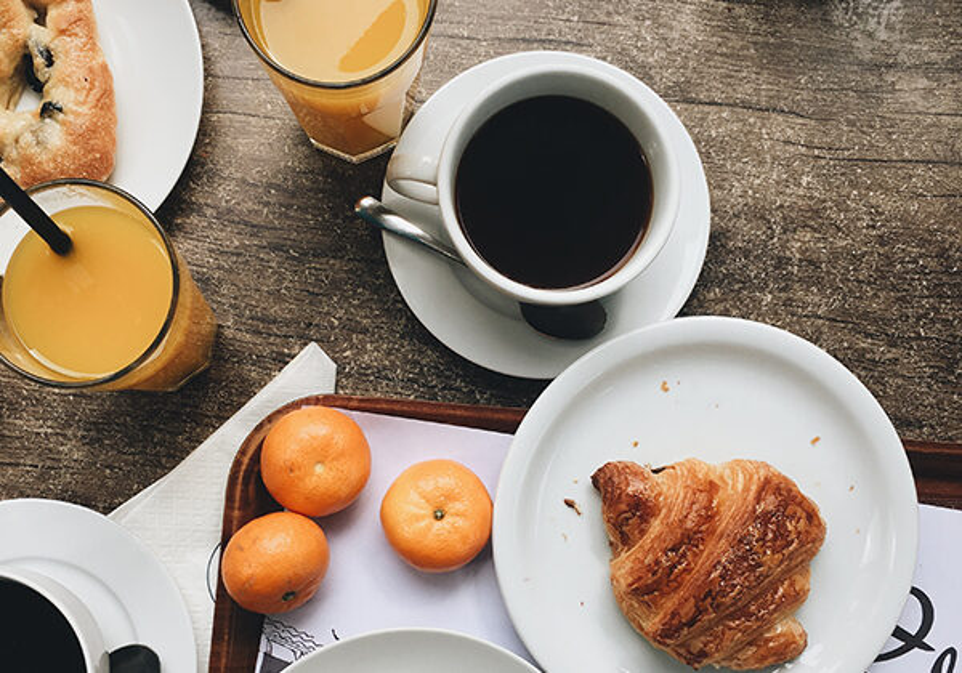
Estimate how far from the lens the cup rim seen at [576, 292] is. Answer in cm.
Around 59.7 cm.
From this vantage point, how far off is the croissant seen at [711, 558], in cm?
It's roughly 62.6 cm from the lens.
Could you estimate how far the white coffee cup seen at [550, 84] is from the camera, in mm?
Roughly 618 mm.
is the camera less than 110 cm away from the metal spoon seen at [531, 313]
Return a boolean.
True
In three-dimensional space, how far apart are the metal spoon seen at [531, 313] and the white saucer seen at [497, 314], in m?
Close to 0.018 m.
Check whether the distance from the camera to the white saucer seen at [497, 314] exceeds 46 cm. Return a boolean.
True
